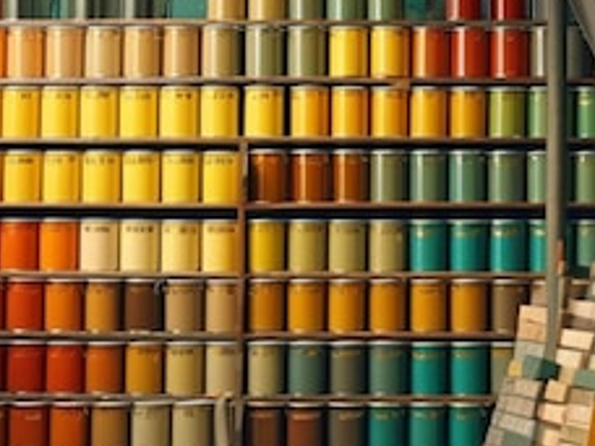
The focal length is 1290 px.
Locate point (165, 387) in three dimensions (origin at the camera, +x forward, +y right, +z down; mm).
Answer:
(6624, -665, 837)

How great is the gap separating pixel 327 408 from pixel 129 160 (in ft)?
5.33

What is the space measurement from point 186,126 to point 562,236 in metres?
2.01

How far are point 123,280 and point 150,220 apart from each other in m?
0.35

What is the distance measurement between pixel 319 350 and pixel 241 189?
0.92 metres

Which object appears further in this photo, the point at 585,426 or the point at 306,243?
the point at 306,243

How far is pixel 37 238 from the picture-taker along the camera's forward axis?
677cm

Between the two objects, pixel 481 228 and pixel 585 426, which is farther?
pixel 481 228

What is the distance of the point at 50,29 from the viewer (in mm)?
6760

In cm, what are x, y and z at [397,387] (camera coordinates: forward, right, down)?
(654, 51, 84)

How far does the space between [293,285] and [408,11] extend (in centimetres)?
182

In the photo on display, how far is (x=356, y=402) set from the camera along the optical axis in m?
6.54

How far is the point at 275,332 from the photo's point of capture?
6.61 m

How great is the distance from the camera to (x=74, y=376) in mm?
6608

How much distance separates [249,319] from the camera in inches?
262

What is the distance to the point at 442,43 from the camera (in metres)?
6.61

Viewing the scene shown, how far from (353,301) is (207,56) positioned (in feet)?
4.82

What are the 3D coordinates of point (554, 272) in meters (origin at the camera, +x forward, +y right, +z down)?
(5.72, 1.16, 0.22)

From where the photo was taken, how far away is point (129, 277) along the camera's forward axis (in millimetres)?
6687

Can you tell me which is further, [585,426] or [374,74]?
[374,74]

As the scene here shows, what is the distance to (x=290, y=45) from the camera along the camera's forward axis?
264 inches
